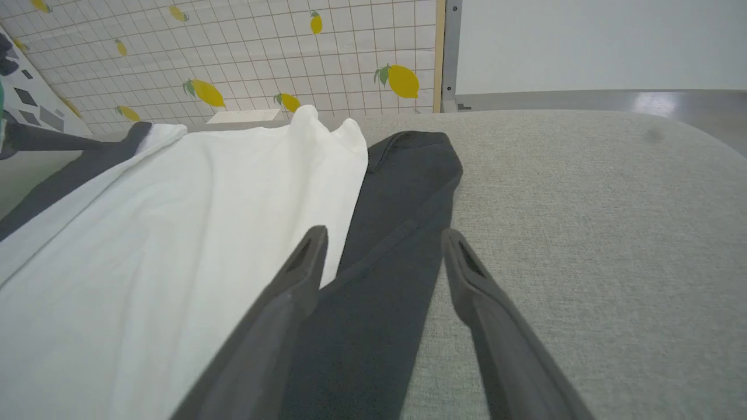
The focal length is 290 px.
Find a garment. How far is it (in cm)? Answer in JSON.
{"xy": [362, 330], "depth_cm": 14.1}
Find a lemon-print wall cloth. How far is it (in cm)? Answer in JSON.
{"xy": [149, 60], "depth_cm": 82.1}
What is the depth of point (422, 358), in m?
0.14
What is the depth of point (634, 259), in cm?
16.3
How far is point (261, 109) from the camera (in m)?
0.89
